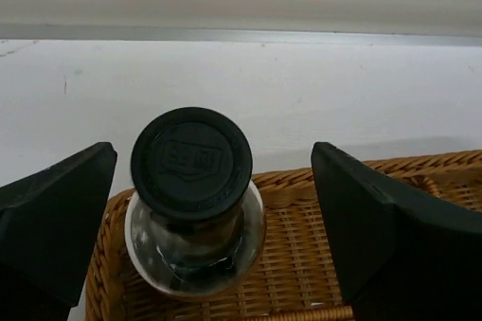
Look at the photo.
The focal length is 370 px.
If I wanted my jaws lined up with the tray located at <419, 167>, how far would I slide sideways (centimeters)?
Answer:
17.0 centimetres to the right.
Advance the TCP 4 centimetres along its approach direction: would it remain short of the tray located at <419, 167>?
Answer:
Yep.
